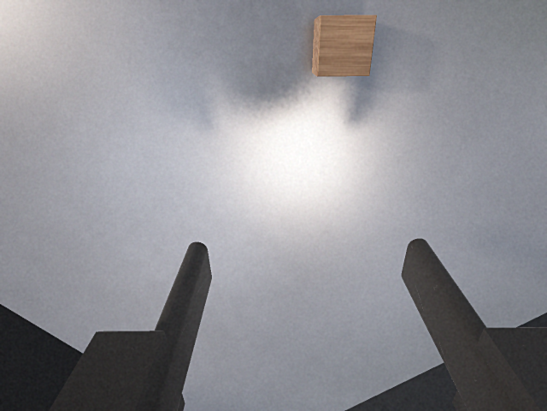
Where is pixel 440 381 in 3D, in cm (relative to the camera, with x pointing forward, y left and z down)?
(148.9, -78.4, 82.4)

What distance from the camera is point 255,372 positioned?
34.1cm

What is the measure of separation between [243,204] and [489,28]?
19.8 cm

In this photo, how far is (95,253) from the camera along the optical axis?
0.27 meters

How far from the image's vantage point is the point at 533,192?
243mm

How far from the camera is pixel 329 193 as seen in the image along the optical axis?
24.6 cm

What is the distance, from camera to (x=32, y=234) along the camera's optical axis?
266 millimetres

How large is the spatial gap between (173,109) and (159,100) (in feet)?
0.04

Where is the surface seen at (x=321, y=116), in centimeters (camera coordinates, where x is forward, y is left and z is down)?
(22.0, -3.3, -6.2)

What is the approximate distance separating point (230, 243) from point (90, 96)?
0.15 metres

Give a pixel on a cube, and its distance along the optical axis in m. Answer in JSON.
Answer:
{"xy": [343, 45], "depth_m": 0.173}

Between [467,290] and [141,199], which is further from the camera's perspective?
[467,290]

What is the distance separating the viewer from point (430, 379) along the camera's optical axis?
1484 millimetres

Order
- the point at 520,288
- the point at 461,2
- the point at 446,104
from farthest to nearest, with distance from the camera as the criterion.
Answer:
the point at 520,288 → the point at 446,104 → the point at 461,2

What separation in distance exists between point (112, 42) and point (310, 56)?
126 mm

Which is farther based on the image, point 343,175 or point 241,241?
point 241,241

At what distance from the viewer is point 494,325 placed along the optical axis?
0.31 meters

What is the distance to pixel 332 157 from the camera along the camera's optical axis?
0.23 m
